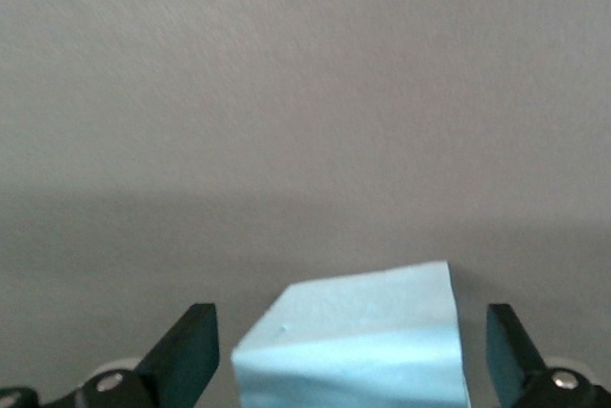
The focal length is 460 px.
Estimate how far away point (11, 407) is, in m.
0.095
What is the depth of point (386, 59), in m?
0.173
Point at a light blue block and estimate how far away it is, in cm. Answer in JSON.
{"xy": [350, 359], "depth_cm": 11.9}
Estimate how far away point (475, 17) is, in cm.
17.0
